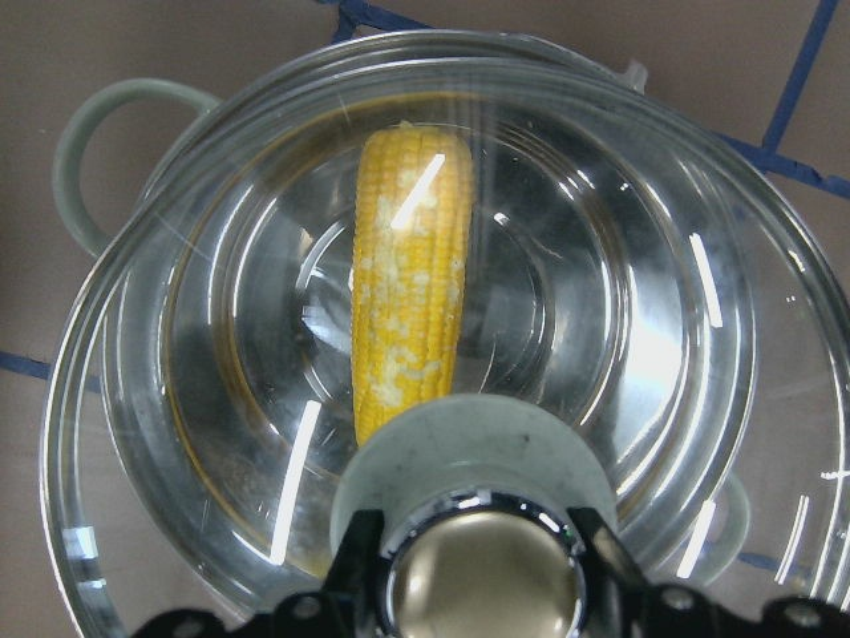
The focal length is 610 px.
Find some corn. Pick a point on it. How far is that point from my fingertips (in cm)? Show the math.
Where the fingertips would meet: pixel (474, 545), depth ~ 16.0 cm
Corn: pixel (415, 178), depth ~ 24.9 cm
Ahead = object depth - fingertip depth = 24.9 - 16.0 = 8.9 cm
Right of the fingertips ~ -1.8 cm
Down from the fingertips ~ -11.5 cm
Distance = sqrt(ahead**2 + right**2 + down**2) = sqrt(8.9**2 + (-1.8)**2 + (-11.5)**2) = 14.7 cm
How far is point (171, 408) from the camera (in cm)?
23.4
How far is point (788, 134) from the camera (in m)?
0.344
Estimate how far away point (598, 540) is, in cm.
13.5
